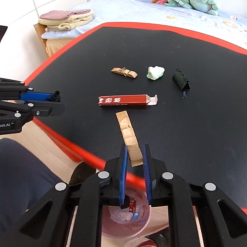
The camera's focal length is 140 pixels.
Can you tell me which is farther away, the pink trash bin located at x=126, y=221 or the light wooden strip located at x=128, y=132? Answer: The pink trash bin.
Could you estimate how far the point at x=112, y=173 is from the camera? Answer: 8.5 cm.
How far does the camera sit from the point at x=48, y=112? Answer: 15.0 cm.
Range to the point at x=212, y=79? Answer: 23.6 cm.
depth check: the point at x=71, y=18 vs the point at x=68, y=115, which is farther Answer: The point at x=71, y=18.
